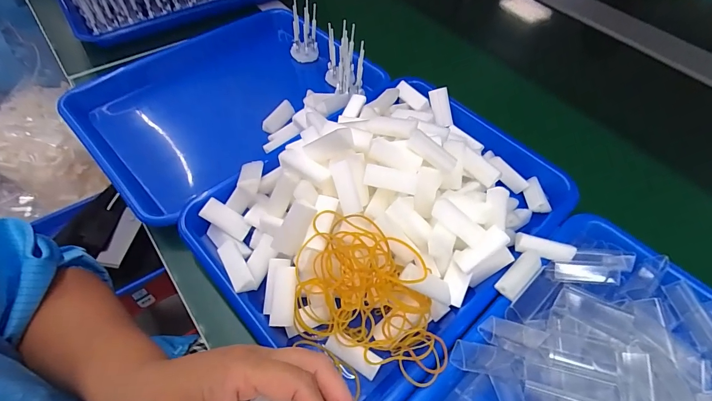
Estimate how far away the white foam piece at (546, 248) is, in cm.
31.8
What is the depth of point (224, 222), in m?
0.330
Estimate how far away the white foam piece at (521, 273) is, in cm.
30.9
